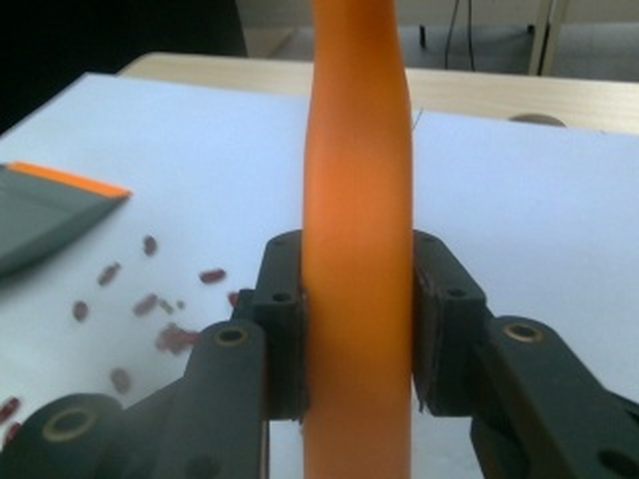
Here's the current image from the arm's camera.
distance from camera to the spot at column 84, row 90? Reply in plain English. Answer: Depth: 536 mm.
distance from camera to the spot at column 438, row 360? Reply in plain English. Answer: Depth: 78 mm.
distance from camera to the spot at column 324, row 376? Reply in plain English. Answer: Depth: 82 mm.
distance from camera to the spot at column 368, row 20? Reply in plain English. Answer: Depth: 81 mm.
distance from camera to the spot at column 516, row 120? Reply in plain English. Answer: Depth: 364 mm.
